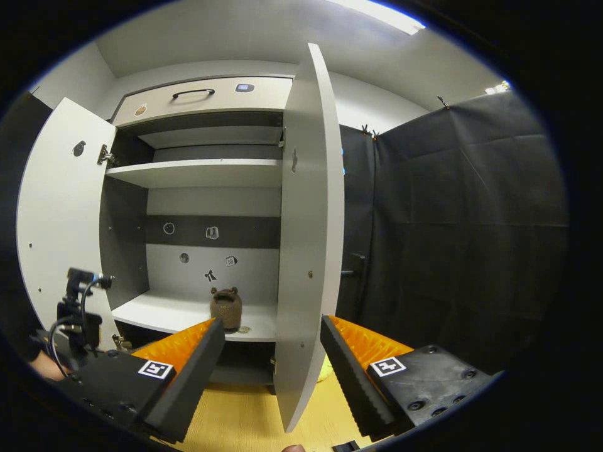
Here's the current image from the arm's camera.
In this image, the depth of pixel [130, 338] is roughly 360 mm.
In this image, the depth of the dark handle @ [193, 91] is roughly 352 mm.
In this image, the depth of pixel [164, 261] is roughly 609 mm.
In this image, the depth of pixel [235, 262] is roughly 671 mm.
